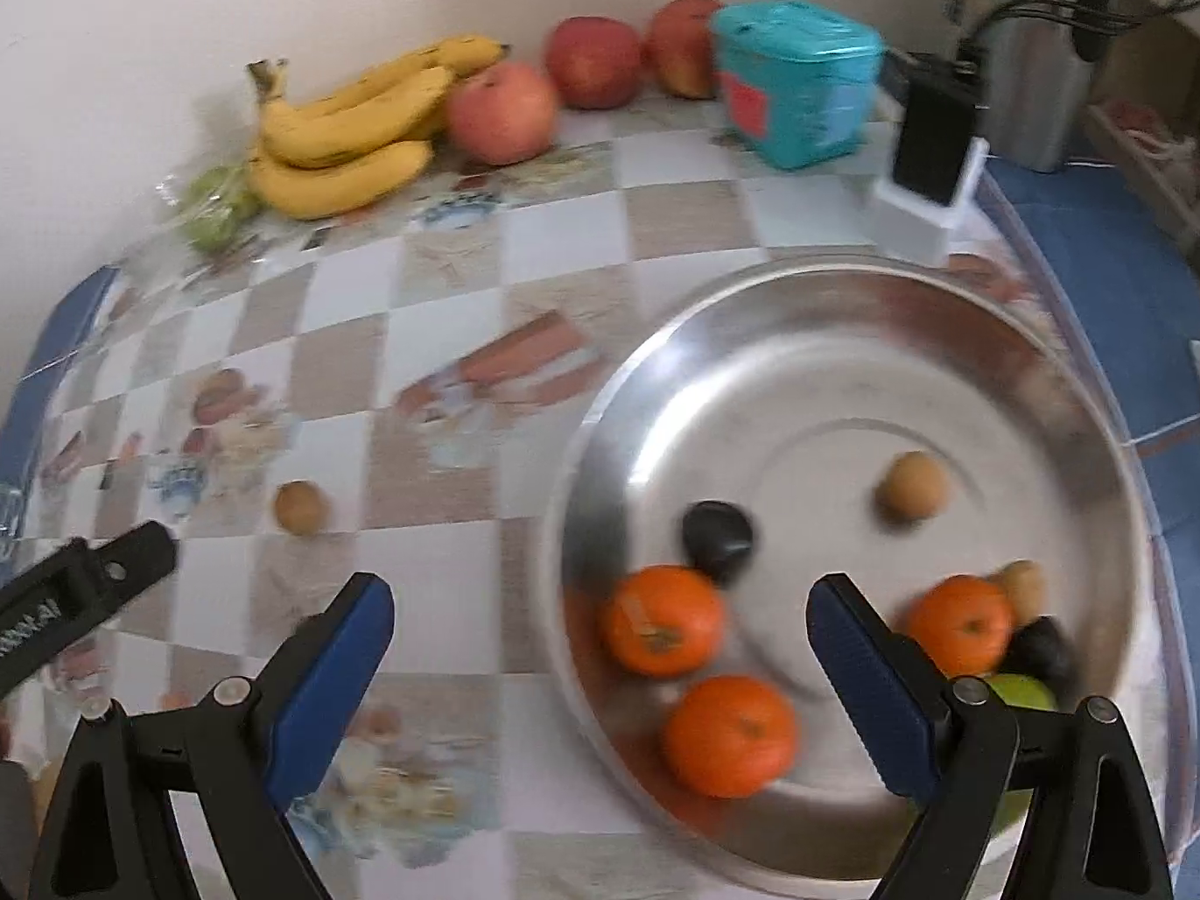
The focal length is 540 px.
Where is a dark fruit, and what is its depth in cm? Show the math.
Location: (718, 540)
Edge pixels: (683, 516), (751, 561)
Apparent size = √((751 - 683)² + (561 - 516)²) = 82 px
True size ≈ 2.8 cm
Distance from the camera = focal length × true size / apparent size = 540 × 2.8 / 82 = 18.4 cm
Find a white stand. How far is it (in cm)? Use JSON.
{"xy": [914, 221], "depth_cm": 21.8}
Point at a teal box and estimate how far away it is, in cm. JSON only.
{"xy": [796, 83], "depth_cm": 22.2}
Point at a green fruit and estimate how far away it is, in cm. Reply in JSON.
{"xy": [1024, 692], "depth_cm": 11.5}
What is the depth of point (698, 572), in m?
0.173
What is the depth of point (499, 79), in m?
0.280
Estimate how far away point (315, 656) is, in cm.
7.6
